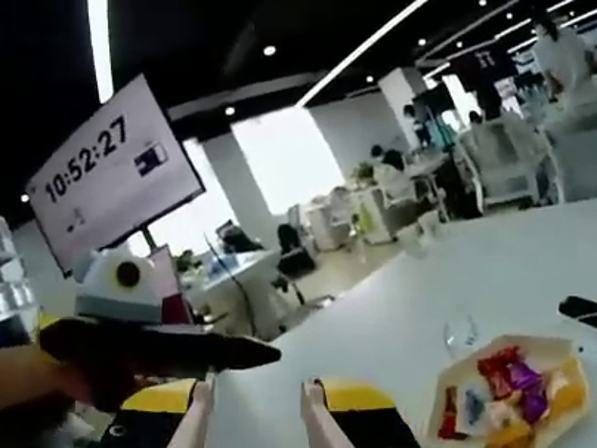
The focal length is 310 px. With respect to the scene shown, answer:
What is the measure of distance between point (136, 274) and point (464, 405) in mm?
385

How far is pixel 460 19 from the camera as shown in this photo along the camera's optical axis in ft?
13.541

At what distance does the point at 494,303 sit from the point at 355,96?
248.47 inches

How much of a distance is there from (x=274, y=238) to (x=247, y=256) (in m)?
2.428

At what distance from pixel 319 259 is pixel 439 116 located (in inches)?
107.94

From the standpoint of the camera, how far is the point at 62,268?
80.2cm

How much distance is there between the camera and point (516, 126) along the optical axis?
1519 millimetres

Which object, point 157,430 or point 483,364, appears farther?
point 483,364

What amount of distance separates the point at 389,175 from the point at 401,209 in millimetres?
730

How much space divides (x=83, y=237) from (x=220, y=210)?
13.787ft

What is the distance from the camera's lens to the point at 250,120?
539.2 centimetres

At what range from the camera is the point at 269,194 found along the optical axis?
5302 mm

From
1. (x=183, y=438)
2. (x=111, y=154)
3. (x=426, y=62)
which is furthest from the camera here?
(x=426, y=62)

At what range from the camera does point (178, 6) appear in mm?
2235

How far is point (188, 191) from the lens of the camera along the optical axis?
0.708 meters

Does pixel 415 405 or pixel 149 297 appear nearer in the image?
pixel 149 297

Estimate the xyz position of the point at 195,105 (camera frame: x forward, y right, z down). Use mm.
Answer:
(3946, -1377, -1655)

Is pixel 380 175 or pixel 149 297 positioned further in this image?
pixel 380 175

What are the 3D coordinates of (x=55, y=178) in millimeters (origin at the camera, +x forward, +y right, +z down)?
(727, -722, -148)

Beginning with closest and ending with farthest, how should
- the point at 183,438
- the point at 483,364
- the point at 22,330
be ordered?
the point at 183,438 → the point at 483,364 → the point at 22,330

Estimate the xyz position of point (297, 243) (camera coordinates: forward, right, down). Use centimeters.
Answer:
(259.0, -0.5, 15.9)

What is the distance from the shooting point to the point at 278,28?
3.397 m

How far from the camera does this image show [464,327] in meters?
0.478
